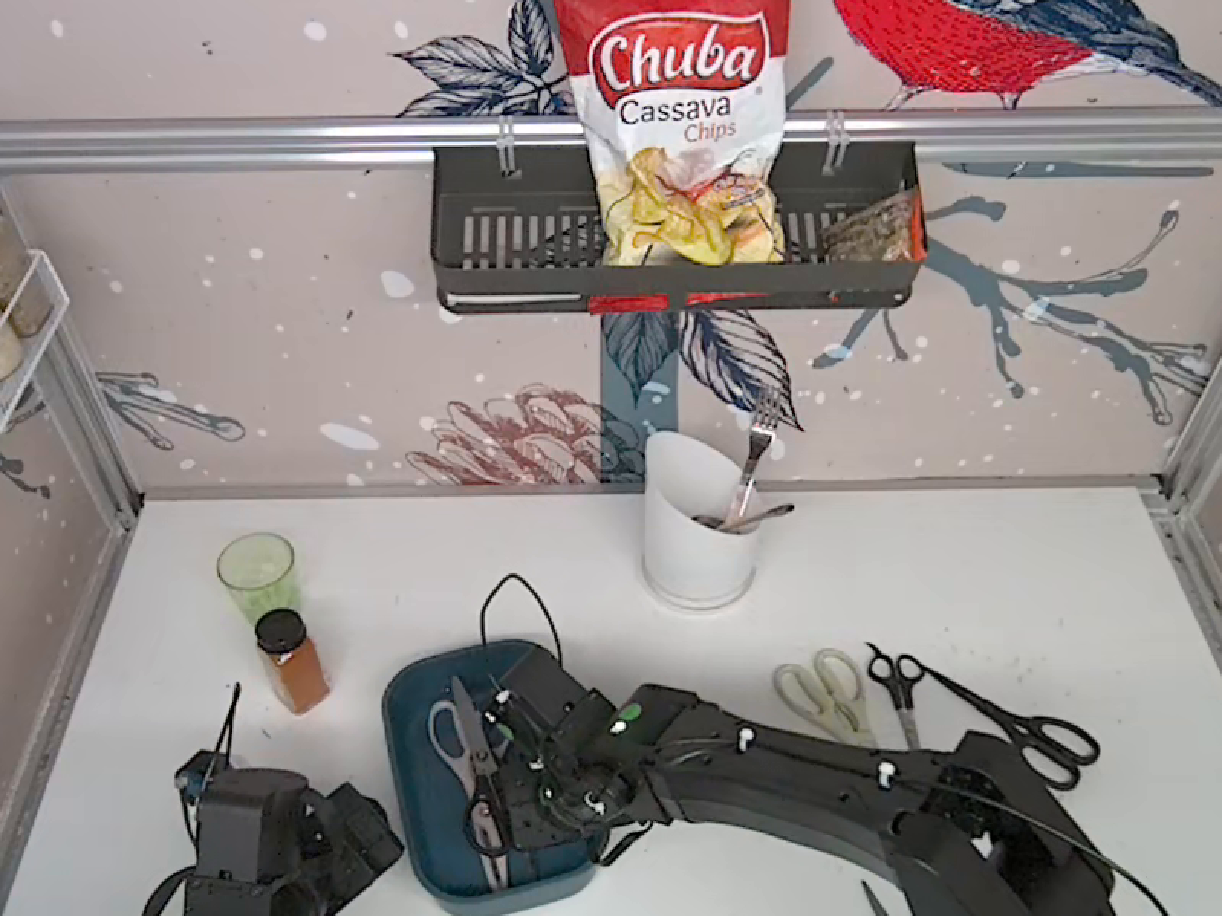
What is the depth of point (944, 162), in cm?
101.6
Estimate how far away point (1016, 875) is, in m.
0.58
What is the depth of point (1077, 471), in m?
1.27
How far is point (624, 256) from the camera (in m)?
0.89
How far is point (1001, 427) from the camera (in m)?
1.24
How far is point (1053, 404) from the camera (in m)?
1.22
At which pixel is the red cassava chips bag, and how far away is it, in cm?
(679, 101), 83.5 cm
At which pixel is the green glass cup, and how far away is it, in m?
(259, 569), 1.115 m
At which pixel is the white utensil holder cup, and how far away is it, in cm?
(699, 551), 106.0 cm
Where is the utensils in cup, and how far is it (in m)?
(763, 406), 1.218 m
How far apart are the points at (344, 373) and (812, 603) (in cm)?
54.8
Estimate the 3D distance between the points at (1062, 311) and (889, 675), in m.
0.42
